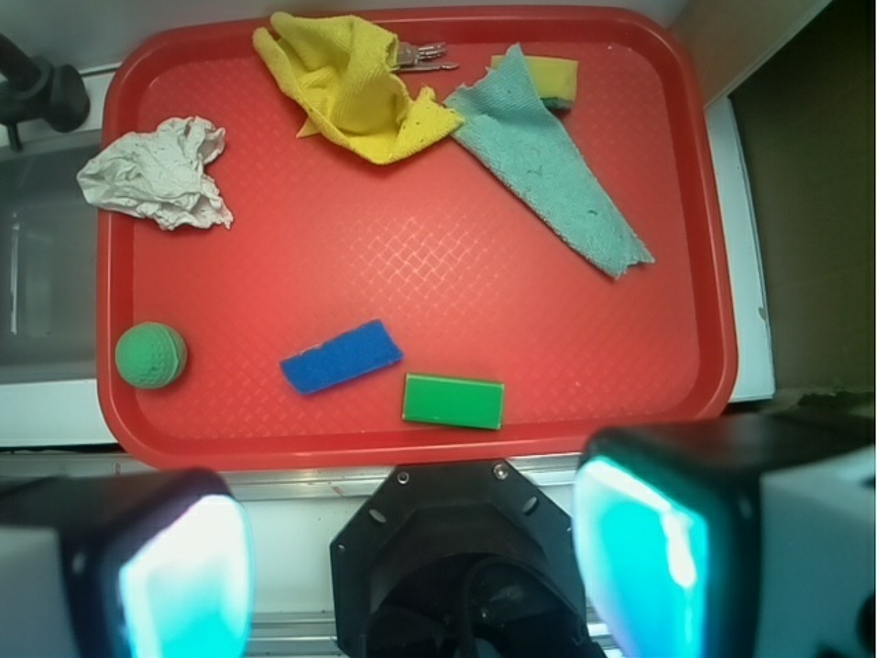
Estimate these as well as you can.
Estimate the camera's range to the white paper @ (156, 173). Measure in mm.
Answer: 325 mm
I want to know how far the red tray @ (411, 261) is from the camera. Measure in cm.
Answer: 34.2 cm
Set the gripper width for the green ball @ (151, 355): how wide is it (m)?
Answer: 0.046 m
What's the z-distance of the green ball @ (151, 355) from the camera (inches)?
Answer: 11.9 in
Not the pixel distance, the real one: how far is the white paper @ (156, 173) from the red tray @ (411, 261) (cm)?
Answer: 20.1 cm
